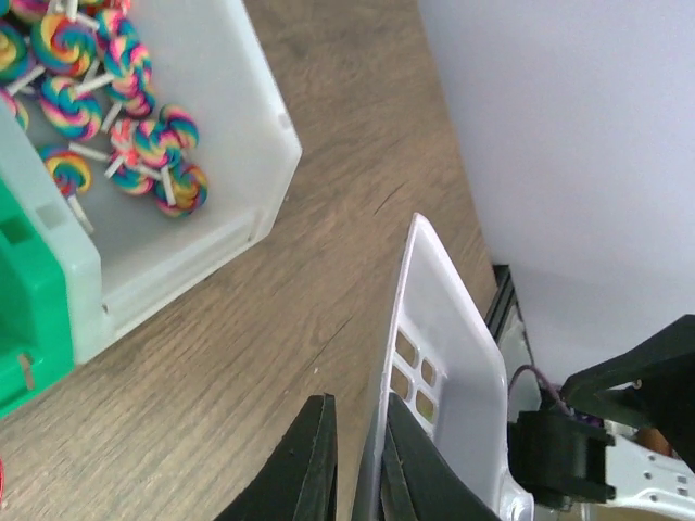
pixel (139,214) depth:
9 inches.
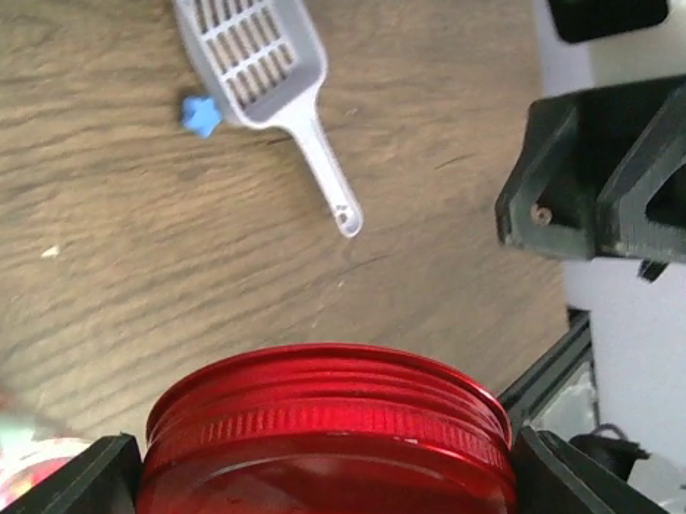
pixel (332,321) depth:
16 inches.
